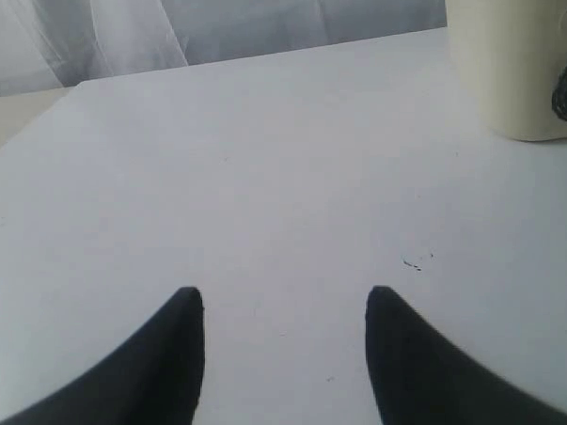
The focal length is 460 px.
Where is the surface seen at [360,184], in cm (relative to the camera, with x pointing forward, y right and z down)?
(39.6, 6.6, -2.4)

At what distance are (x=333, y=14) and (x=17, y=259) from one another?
0.55 meters

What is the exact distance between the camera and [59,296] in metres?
0.36

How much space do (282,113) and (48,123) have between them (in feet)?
1.28

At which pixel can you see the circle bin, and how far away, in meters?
[510,57], 0.350 meters

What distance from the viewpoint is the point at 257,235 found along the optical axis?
0.37m

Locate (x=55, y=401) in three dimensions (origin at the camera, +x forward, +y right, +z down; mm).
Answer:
(71, -35, 29)

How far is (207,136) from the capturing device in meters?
0.54

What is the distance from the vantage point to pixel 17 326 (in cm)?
34.2

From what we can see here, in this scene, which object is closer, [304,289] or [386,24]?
[304,289]

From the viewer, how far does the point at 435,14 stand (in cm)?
67.8

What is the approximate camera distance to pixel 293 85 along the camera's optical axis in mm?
624

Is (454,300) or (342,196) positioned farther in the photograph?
(342,196)

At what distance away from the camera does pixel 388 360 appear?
10.0 cm

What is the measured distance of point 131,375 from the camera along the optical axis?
78 millimetres

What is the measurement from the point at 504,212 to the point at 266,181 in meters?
0.20

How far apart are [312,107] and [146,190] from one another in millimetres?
218

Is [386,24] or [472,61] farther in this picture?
[386,24]
